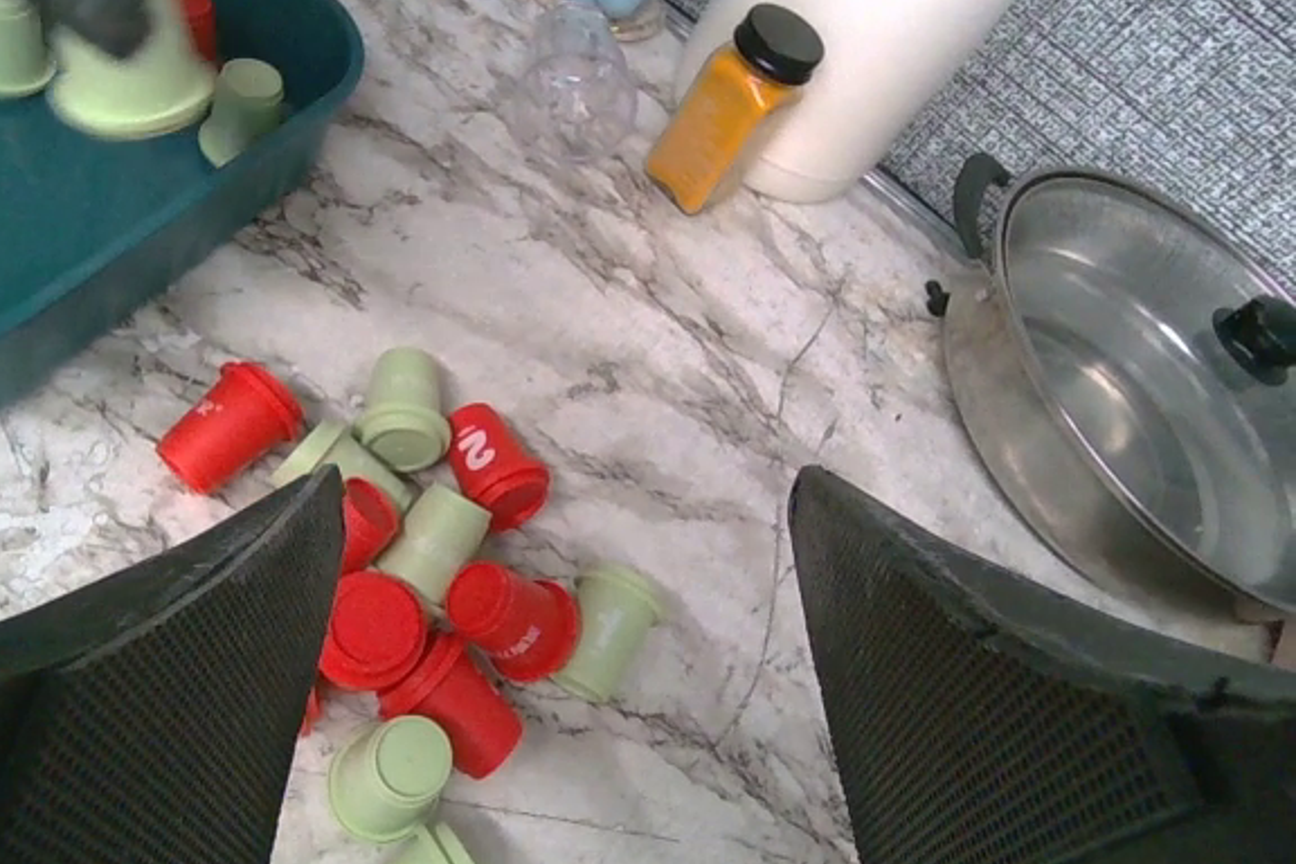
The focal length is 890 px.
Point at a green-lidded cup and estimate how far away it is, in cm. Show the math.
Position in the image: (617, 599)
Edges: (565, 689), (635, 572)
Size in the image = √((635 − 565)² + (689 − 572)²) = 136 px
Actual size ≈ 4.8 cm
Distance from the camera = focal length × actual size / size in the image = 890 × 4.8 / 136 = 31.4 cm
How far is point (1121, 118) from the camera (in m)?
0.54
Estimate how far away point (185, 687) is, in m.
0.09
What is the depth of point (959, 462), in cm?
47.2
